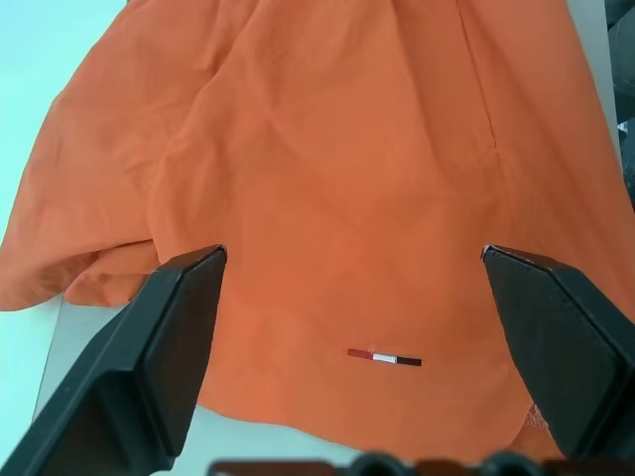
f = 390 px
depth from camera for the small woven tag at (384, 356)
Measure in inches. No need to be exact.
8
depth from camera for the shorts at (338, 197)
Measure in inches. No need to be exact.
9
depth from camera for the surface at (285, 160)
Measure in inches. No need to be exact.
10
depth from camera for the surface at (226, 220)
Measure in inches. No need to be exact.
10
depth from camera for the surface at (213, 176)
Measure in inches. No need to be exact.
11
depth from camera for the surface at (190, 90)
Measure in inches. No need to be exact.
12
